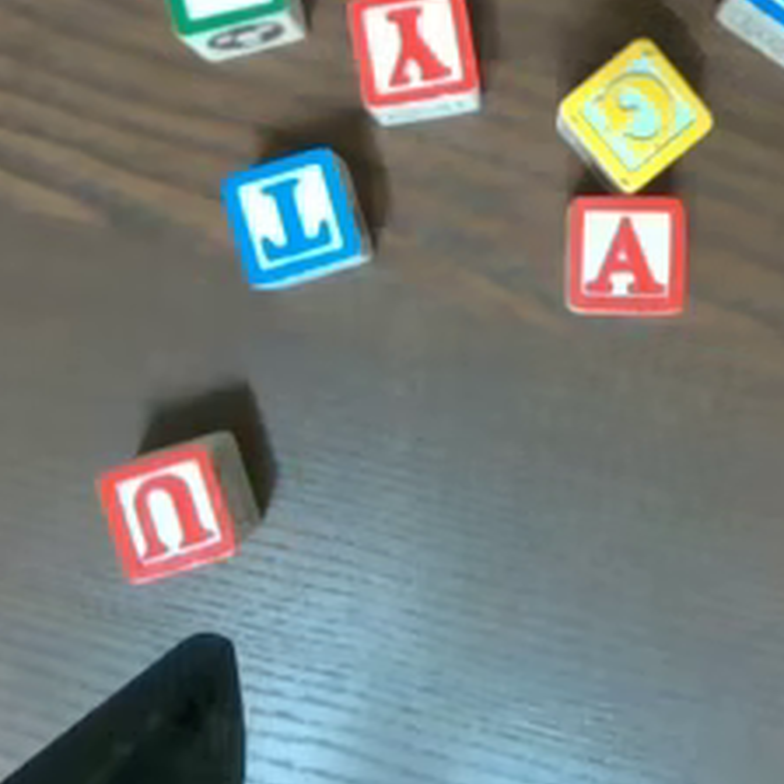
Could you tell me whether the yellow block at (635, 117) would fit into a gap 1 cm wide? Nope.
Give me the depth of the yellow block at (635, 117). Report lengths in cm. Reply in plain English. Its depth is about 29.7 cm.
